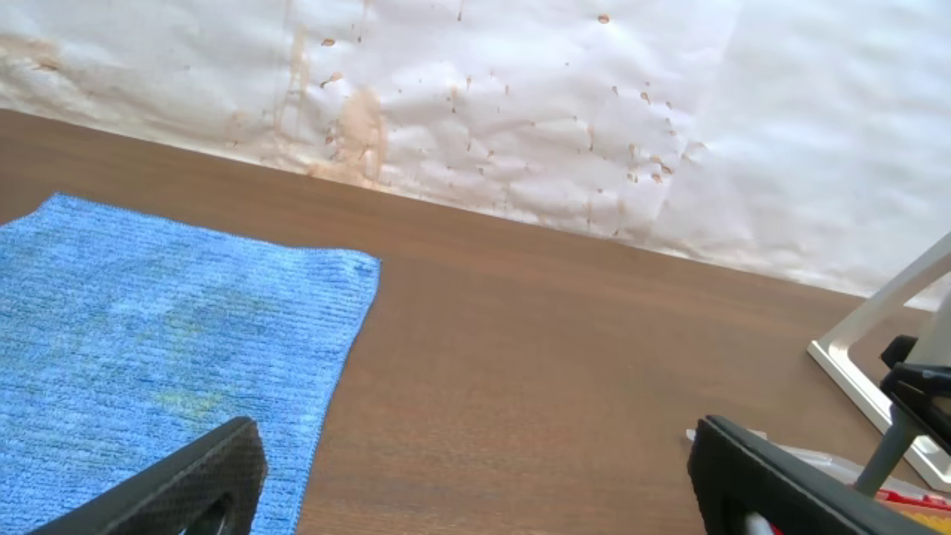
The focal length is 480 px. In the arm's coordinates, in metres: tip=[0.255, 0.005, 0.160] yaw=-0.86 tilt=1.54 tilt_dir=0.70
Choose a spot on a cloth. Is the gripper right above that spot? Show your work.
Cloth: pixel (180, 326)
Going straight down, the gripper lands: below the image
Gap right in the image ≈ -0.175 m
Gap up in the image ≈ 0.188 m
Image right, in the arm's axes = (cos(yaw), sin(yaw)) = (cos(-0.86), sin(-0.86)) = (0.652, -0.758)
Image up, in the arm's axes = (-sin(yaw), cos(yaw)) = (0.758, 0.652)
Move = gap right × image right + gap up × image up = -0.175 × (0.652, -0.758) + 0.188 × (0.758, 0.652) = (0.028, 0.255) m
Goal = tip + move = (0.255, 0.005) + (0.028, 0.255) = (0.283, 0.260) m
Length of the move = √(0.028² + 0.255²) = 0.257 m
Lined up (within 0.02 m)? 0.257 ≥ 0.02, so no
